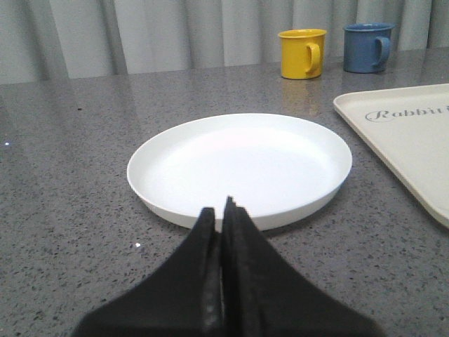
**Question:** Depth estimate for the tray at pixel column 403, row 122, please.
**Answer:** 35.7 centimeters

**Question:** Depth estimate for the yellow mug at pixel column 302, row 45, please.
**Answer:** 53.1 centimeters

**Question:** Depth estimate for the blue mug at pixel column 367, row 40, please.
**Answer:** 53.4 centimeters

**Question:** Depth estimate for the plate at pixel column 281, row 165, please.
**Answer:** 30.6 centimeters

**Question:** Estimate the blue mug at pixel column 367, row 40's real width, not how big it looks in the image.
**Answer:** 7.4 centimeters

**Question:** Could a parallel gripper set to 10 centimeters close around the yellow mug at pixel column 302, row 45?
**Answer:** yes

**Question:** The blue mug at pixel column 367, row 40 to the plate at pixel column 281, row 165, how far?
**Answer:** 33.8 centimeters

